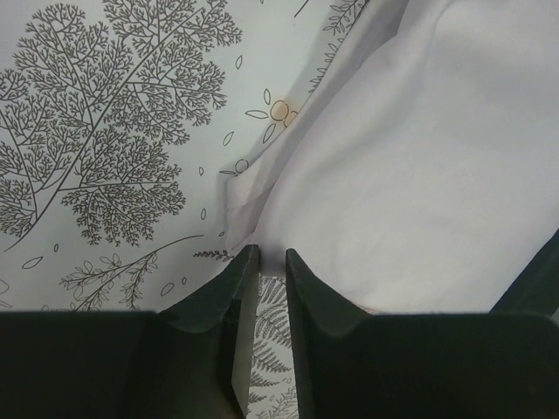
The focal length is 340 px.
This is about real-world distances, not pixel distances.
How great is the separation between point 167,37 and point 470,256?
0.641ft

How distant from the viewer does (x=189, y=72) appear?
0.461ft

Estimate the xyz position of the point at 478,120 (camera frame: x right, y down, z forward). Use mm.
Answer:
(102, -45, 168)

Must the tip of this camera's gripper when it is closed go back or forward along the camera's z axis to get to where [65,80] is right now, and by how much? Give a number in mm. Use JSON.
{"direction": "back", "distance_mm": 23}

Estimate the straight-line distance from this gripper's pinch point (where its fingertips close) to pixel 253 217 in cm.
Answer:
2.2

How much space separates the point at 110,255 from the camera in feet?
0.512

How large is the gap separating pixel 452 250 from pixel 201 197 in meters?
0.144

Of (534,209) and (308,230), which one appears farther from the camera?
(534,209)

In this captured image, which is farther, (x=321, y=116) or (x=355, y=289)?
(x=355, y=289)

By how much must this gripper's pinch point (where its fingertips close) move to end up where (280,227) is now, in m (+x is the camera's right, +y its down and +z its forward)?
(0.005, -0.012, 0.001)

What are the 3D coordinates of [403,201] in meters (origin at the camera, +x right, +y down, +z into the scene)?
(0.067, -0.006, 0.175)

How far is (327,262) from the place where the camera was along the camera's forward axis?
172mm

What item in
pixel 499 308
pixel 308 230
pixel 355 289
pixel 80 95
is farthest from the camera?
pixel 499 308

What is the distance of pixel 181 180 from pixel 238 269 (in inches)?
2.47

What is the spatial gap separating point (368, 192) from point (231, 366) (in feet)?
0.400

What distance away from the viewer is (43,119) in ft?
0.419

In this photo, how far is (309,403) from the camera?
0.068 m

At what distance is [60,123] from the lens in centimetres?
13.0

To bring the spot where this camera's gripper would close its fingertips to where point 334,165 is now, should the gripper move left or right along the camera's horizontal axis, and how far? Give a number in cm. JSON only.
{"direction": "right", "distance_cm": 2.8}

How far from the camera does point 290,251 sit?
135 millimetres

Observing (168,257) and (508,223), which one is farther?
(508,223)

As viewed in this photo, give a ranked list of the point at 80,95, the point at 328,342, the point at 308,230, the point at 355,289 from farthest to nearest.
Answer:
the point at 355,289
the point at 308,230
the point at 80,95
the point at 328,342

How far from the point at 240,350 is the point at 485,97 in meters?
0.161

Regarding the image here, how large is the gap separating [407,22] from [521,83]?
0.240 feet

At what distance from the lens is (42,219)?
14.0cm

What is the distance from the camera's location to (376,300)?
0.629 feet

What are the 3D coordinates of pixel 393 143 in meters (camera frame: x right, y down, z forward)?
(0.056, -0.032, 0.159)
